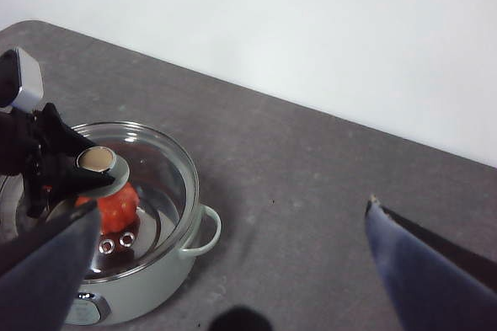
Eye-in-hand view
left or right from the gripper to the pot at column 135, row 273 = Left
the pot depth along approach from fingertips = 216 mm
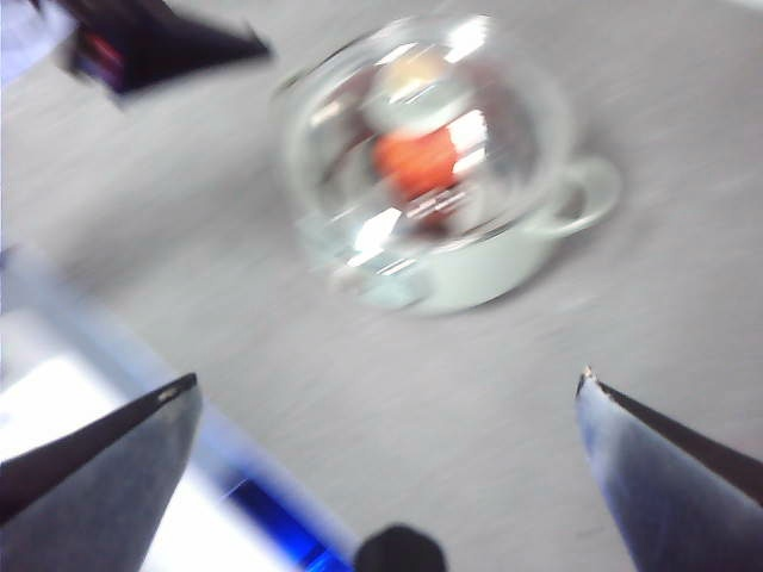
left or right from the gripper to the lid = Right
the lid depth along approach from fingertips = 339 mm
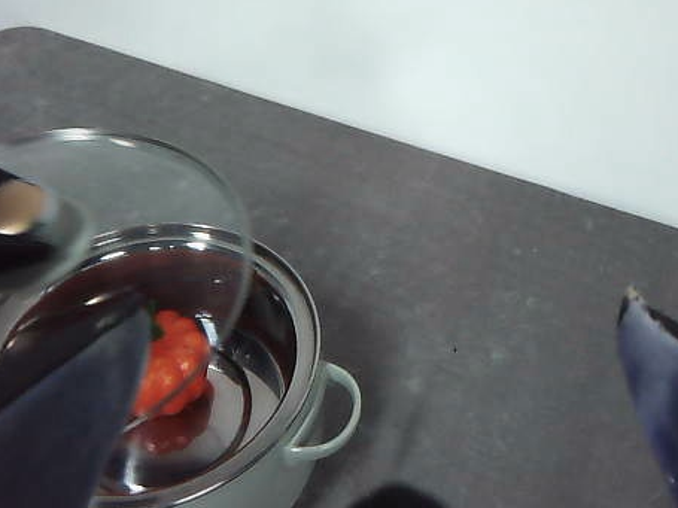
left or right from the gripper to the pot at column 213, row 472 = Left
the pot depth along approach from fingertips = 203 mm
